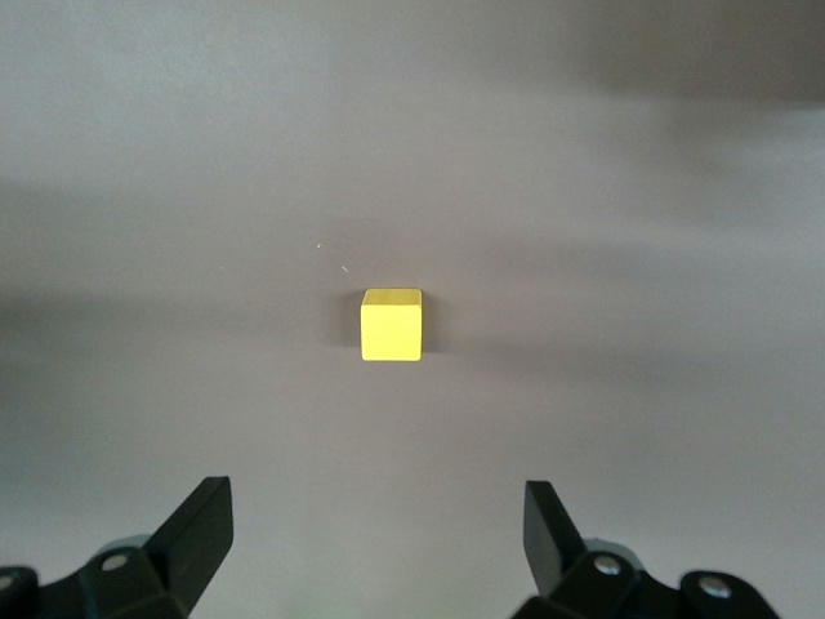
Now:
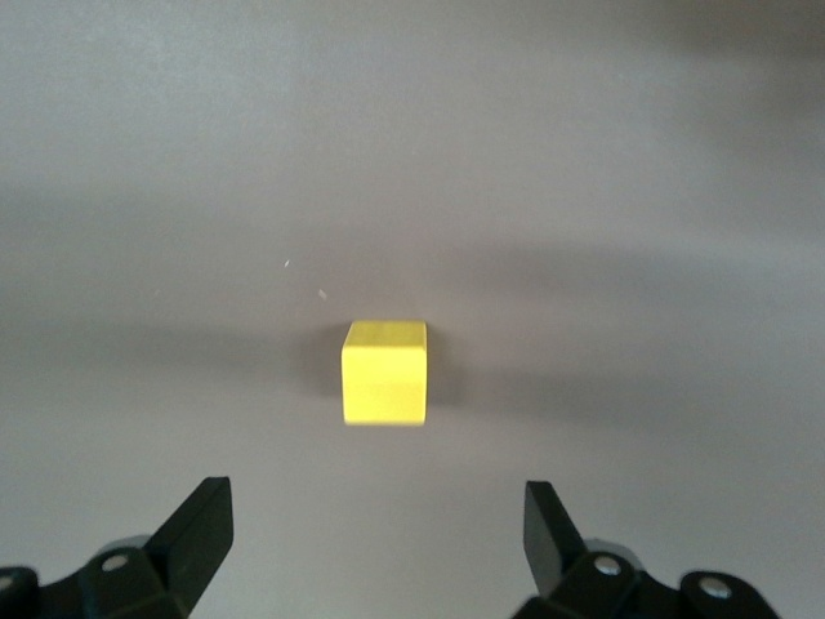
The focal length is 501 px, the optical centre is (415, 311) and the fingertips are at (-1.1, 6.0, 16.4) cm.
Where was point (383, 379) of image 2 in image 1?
[391, 328]
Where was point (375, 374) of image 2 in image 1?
[385, 325]
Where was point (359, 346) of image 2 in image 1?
[373, 304]
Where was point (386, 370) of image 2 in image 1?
[393, 322]
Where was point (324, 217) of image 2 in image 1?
[346, 212]
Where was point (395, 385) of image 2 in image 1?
[400, 332]
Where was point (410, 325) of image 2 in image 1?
[410, 291]
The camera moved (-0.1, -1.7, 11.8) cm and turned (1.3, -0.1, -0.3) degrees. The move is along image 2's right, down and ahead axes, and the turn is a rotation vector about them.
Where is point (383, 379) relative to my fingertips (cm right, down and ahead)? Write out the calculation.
Same point in image 1: (391, 328)
Lens distortion: small
With the camera's turn undone = (391, 328) rotated by (-1.3, 0.1, 0.3) degrees = (392, 339)
Shift in y = 339 − 379 = -40 px
Pixels from centre = 339 − 311 = 28 px
Depth = (focal length × move down − pixels from centre × move ahead) ÷ shift = (501 × (-1.7) − 28 × 11.8) ÷ (-40) = (-851.7 − 330.4) ÷ (-40) = -1182.1 ÷ (-40) = 29.6 cm
Right of the camera = (x − centre x) × depth ÷ focal length = (383 − 415) × 29.6 ÷ 501 = -1.9 cm
Down from the camera = (y − centre y) × depth ÷ focal length = (379 − 311) × 29.6 ÷ 501 = 4.0 cm
From the fingertips = (right, down, depth) − fingertips = (-1.9, 4.0, 29.6) − (-1.1, 6.0, 16.4) = (-0.8, -2.0, 13.2) cm
Is that point where the fingertips would close? no
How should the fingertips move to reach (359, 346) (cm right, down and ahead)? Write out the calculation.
Same point in image 1: (373, 304)
Lens distortion: small
With the camera's turn undone = (373, 304) rotated by (-1.3, 0.1, 0.3) degrees = (374, 315)
Shift in y = 315 − 346 = -31 px
Pixels from centre = 315 − 311 = 4 px
Depth = (focal length × move down − pixels from centre × move ahead) ÷ shift = (501 × (-1.7) − 4 × 11.8) ÷ (-31) = (-851.7 − 47.2) ÷ (-31) = -898.9 ÷ (-31) = 29.0 cm
Right of the camera = (x − centre x) × depth ÷ focal length = (359 − 415) × 29.0 ÷ 501 = -3.2 cm
Down from the camera = (y − centre y) × depth ÷ focal length = (346 − 311) × 29.0 ÷ 501 = 2.0 cm
From the fingertips = (right, down, depth) − fingertips = (-3.2, 2.0, 29.0) − (-1.1, 6.0, 16.4) = (-2.1, -4.0, 12.6) cm
Is that point where the fingertips would close? no
